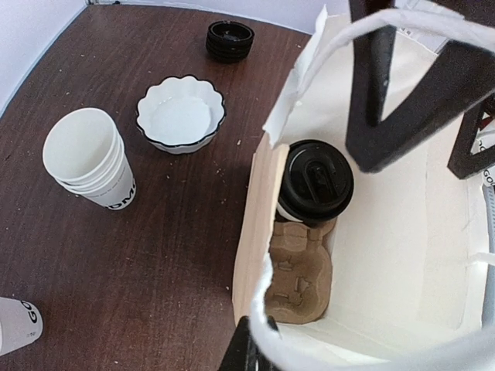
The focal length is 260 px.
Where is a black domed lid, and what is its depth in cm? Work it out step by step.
Position in the image: (317, 189)
Opposite edges: (310, 221), (326, 143)
Size in pixels = sqrt((326 - 310)^2 + (221 - 143)^2) = 80 px
Real size ≈ 8.1 cm
Depth = focal length * real size / size in pixels = 260 * 8.1 / 80 = 26.3 cm
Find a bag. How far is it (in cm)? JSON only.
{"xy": [407, 243], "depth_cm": 22.0}
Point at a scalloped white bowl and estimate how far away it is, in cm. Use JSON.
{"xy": [181, 111], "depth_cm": 40.4}
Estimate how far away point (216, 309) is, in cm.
32.3
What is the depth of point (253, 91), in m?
0.456
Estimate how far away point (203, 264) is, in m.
0.341
